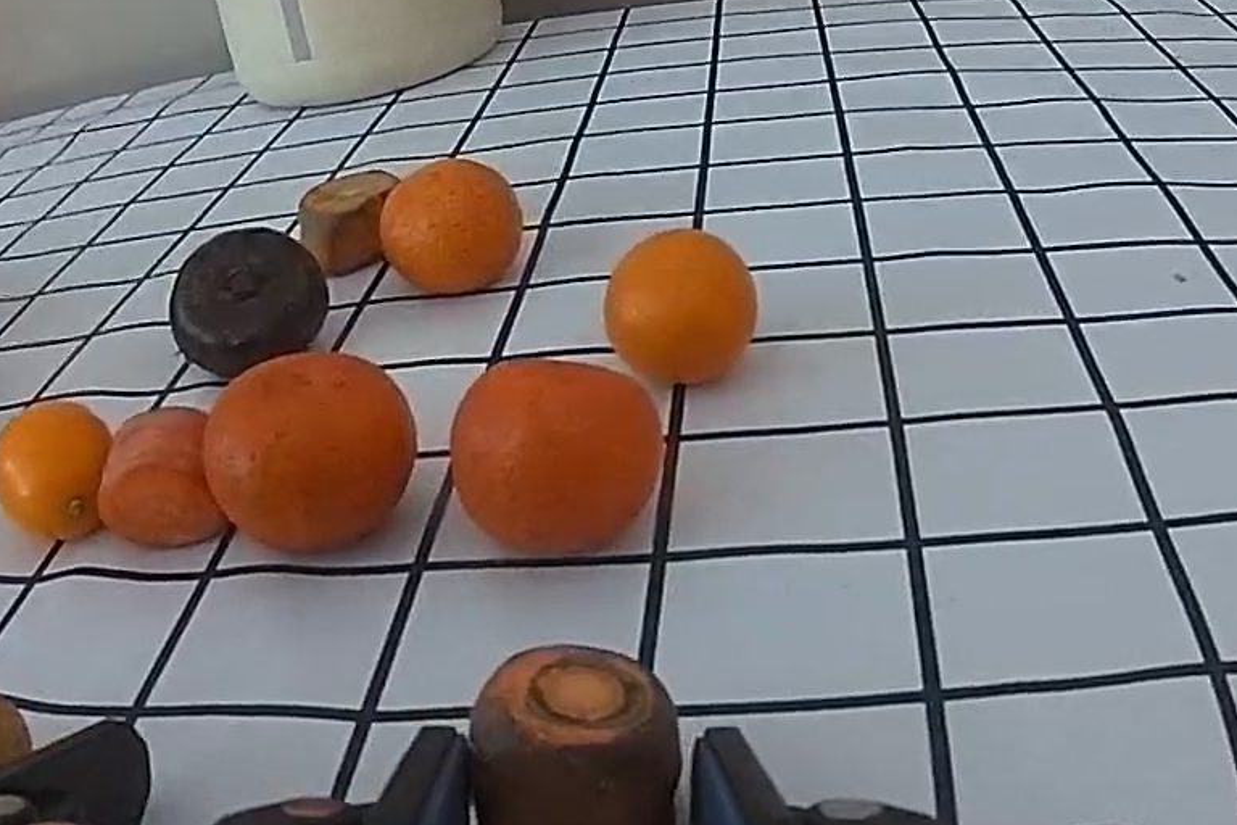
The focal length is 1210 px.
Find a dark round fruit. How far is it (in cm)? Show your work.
Location: (253, 297)
Endpoints: (172, 327), (320, 268)
Apparent size = √((320 - 172)² + (327 - 268)²) = 159 px
Real size ≈ 4.3 cm
Distance = focal length × real size / apparent size = 1210 × 4.3 / 159 = 32.7 cm
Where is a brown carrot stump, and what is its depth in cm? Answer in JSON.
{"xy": [575, 733], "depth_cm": 13.8}
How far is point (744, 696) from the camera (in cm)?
19.1
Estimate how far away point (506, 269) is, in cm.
33.1
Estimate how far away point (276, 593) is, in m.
0.235
